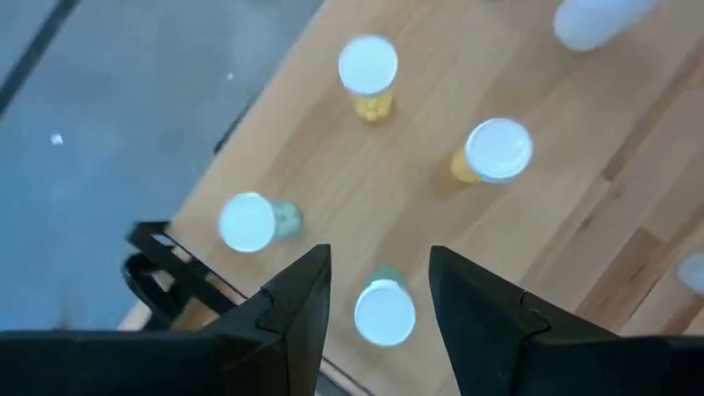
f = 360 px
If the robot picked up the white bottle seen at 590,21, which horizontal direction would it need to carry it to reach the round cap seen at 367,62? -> Left
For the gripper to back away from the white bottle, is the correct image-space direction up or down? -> Down
